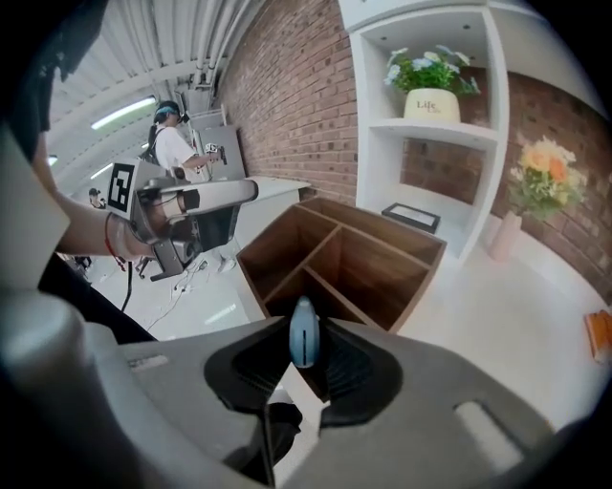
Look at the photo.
Which one is more in the foreground, the spot at (203, 318) or the box at pixel (382, 227)? The box at pixel (382, 227) sits closer.
Which one is more in the foreground, the spot at (262, 172) or the spot at (186, 238)? The spot at (186, 238) sits closer.
Which one is more in the foreground, the spot at (270, 276) or the spot at (357, 363)? The spot at (357, 363) sits closer.
Which one is more in the foreground, the spot at (210, 200) or the spot at (328, 159)? The spot at (210, 200) sits closer.
How far apart, point to point, are the spot at (186, 238) and the box at pixel (382, 227) (cm)? Round it. Looks like 26 cm.
